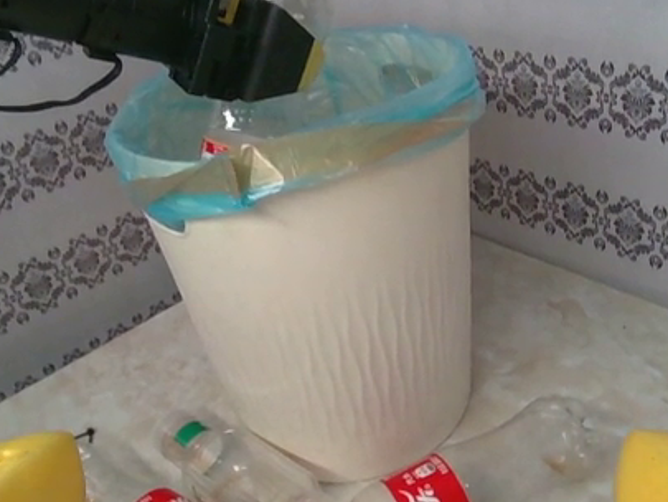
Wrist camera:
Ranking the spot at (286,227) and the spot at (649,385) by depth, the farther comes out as the spot at (649,385).
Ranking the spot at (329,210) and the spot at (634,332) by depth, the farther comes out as the spot at (634,332).
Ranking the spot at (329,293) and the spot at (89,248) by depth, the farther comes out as the spot at (89,248).
